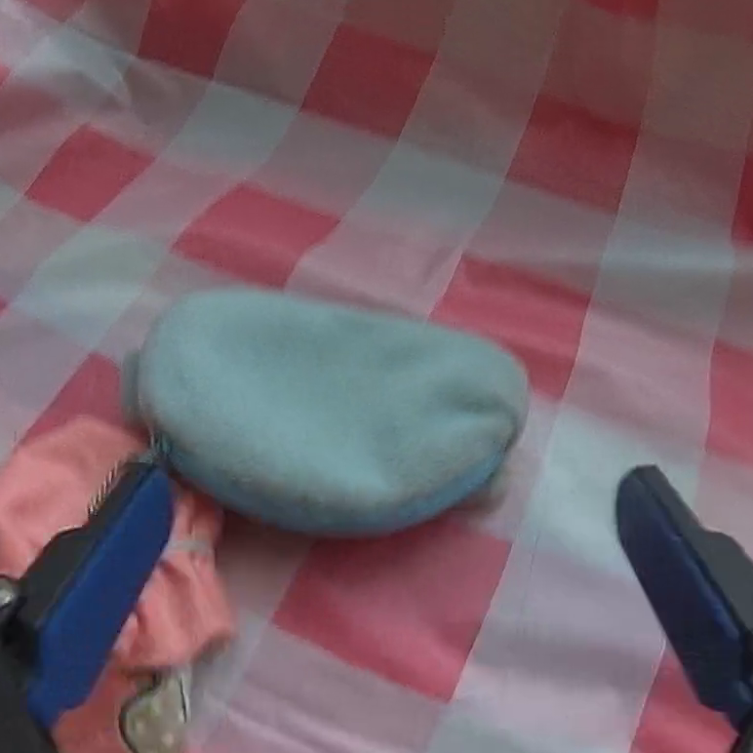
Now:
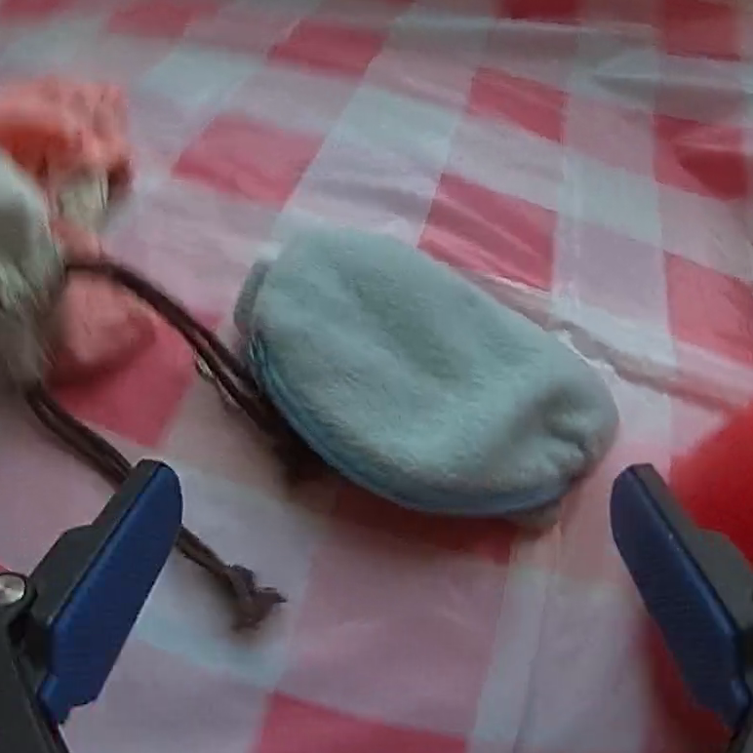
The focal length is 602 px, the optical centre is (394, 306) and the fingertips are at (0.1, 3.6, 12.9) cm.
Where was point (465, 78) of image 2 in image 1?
[704, 348]
